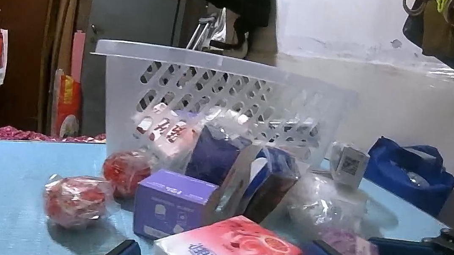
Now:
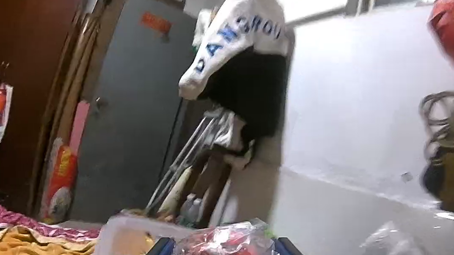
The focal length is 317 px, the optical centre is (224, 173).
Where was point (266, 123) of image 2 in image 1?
[258, 14]
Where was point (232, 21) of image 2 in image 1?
out of view
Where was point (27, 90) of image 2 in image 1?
[22, 29]
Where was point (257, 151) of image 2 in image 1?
[253, 44]
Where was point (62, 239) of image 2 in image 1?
[72, 144]
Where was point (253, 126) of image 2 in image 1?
[245, 18]
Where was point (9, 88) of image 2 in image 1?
[4, 31]
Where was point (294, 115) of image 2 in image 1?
[285, 5]
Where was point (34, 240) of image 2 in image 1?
hidden
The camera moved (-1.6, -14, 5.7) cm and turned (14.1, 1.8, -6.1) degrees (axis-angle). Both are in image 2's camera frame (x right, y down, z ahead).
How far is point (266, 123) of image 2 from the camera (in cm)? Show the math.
In image 1: (258, 14)
Lens distortion: too large to triangulate
Depth by eye ≈ 138.9 cm
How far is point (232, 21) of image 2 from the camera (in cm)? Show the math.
In image 1: out of view, so can't triangulate
Depth by eye ≈ 118.4 cm
